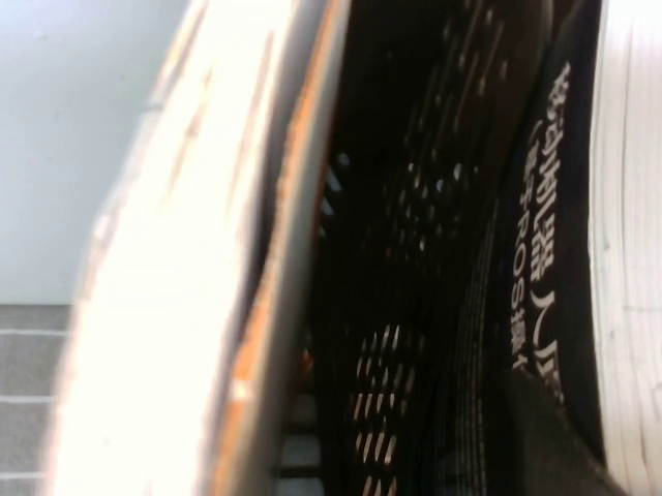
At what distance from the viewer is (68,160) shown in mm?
313

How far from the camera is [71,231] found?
0.351 metres

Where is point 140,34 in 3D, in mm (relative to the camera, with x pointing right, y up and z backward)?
(-79, 96, -266)

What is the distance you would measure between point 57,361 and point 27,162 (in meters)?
0.134

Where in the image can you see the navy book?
[187,311]

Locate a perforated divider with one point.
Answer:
(414, 206)

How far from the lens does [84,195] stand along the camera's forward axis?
0.332 metres

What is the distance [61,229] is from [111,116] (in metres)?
0.086

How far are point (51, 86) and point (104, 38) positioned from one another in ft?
0.117

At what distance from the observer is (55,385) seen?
1.232 ft

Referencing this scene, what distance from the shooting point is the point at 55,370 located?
1.252 feet

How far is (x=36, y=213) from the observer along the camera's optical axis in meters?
0.337

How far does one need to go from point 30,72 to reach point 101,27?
0.130 feet

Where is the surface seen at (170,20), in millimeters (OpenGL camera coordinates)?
(-65, 101, -263)

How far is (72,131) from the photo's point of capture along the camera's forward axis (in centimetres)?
30.0

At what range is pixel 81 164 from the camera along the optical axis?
0.316m
